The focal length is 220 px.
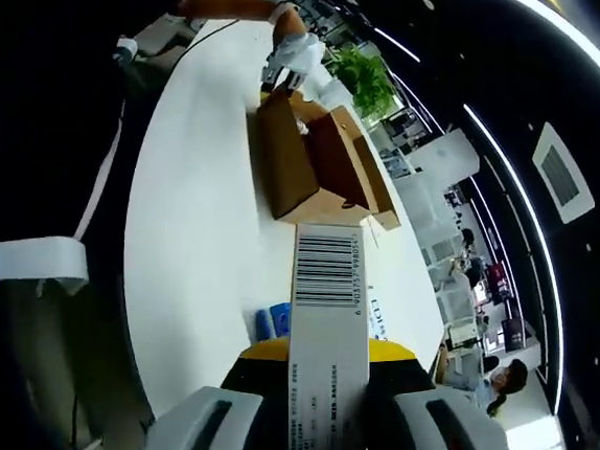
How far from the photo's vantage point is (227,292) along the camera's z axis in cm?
22.5

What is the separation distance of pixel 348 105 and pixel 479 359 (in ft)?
9.314

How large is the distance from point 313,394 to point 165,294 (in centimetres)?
17.8

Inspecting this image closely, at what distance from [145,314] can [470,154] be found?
19.063 ft

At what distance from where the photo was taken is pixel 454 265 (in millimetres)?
2227

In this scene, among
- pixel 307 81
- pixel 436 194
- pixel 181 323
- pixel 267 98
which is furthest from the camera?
pixel 436 194

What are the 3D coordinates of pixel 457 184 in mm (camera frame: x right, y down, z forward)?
(3662, -1022, 4190)

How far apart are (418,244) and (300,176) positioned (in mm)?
951

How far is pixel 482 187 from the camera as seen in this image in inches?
148.23

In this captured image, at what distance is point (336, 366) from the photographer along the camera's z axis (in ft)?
0.198

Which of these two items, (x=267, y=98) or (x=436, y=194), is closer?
(x=267, y=98)

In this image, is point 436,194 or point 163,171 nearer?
point 163,171

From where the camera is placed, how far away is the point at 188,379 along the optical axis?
147 mm

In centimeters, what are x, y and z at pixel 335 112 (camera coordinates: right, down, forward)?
(8.4, -28.6, 50.4)

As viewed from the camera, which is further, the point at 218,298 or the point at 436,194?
the point at 436,194

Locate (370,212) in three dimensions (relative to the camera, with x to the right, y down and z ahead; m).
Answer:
(0.123, -0.022, 0.374)

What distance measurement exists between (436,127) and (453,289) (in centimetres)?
407.2

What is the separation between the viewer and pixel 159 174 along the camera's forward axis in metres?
0.221

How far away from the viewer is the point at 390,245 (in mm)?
674

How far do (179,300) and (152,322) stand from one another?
37 mm

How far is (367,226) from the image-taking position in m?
0.589

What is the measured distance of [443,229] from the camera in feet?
3.479

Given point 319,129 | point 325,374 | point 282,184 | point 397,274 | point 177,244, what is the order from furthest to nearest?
point 397,274 → point 319,129 → point 282,184 → point 177,244 → point 325,374
